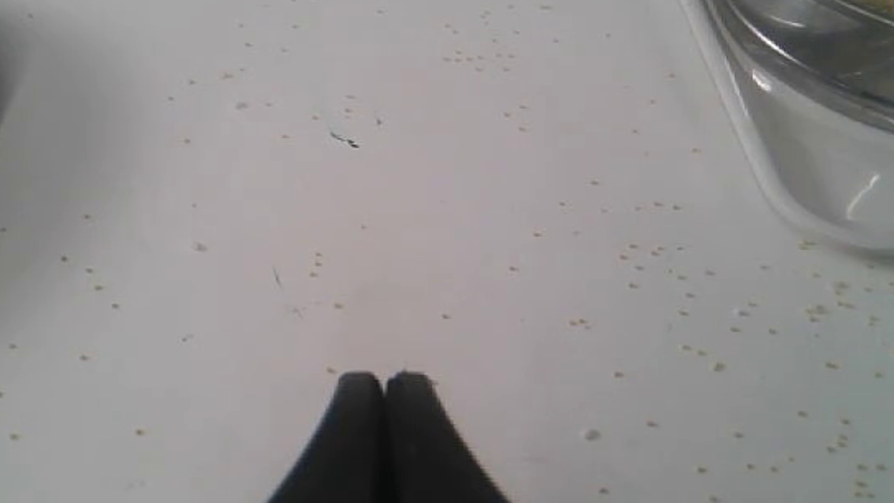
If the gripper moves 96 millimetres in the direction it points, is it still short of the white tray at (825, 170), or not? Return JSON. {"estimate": true}
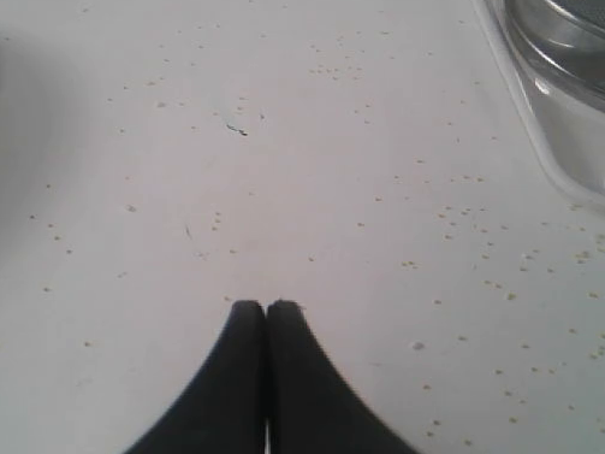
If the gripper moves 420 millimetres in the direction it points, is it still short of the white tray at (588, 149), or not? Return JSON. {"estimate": false}
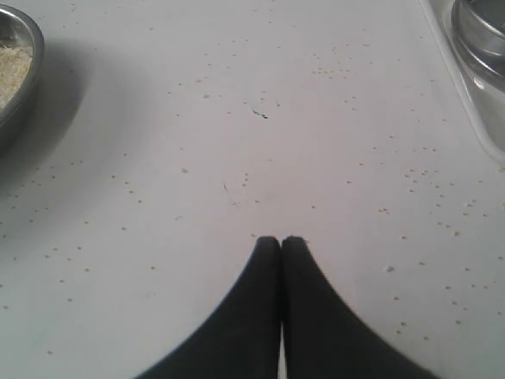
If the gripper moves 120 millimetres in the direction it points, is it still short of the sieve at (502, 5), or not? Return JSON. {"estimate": true}
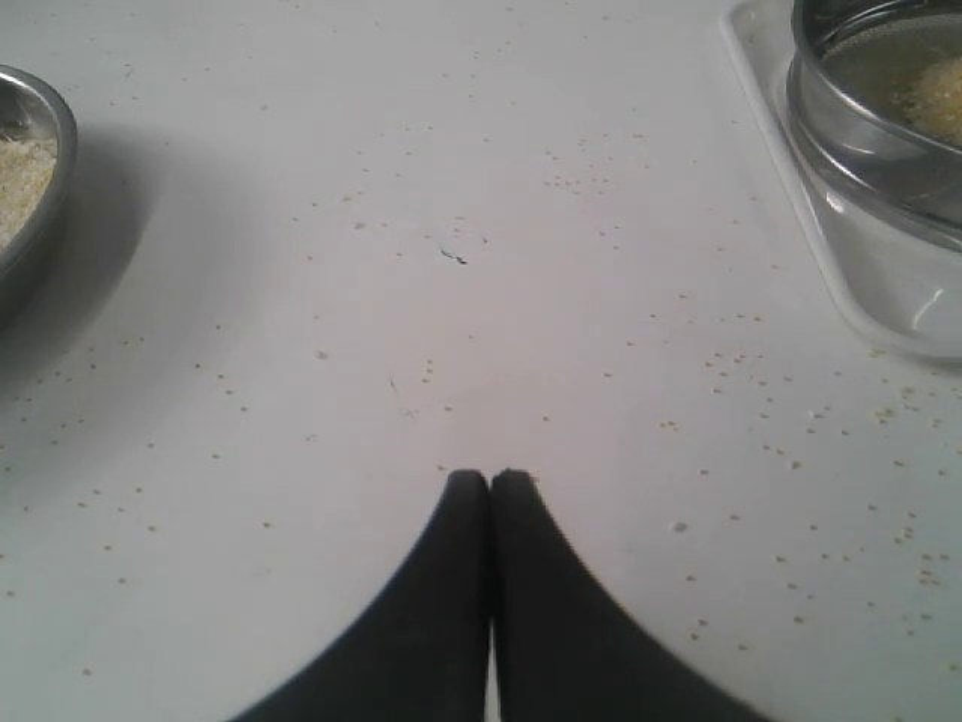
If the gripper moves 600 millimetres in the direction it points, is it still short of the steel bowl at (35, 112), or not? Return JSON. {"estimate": false}
